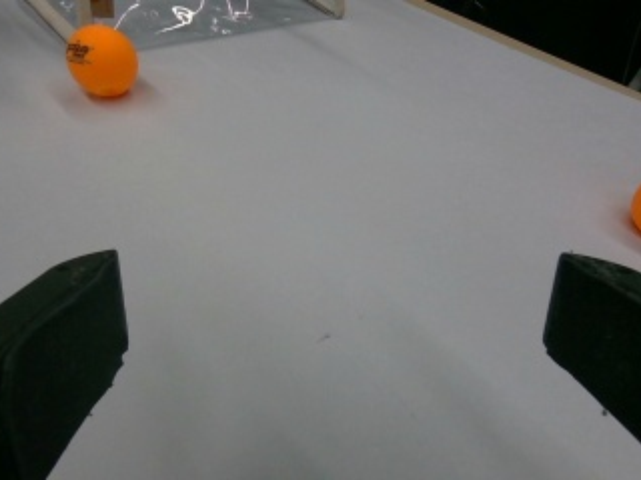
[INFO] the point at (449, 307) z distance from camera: 19.2 centimetres
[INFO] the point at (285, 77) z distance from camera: 32.1 centimetres
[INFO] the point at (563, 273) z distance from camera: 8.8 centimetres
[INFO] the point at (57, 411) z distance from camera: 6.0 centimetres
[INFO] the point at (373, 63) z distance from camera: 36.1 centimetres
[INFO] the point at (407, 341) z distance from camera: 17.6 centimetres
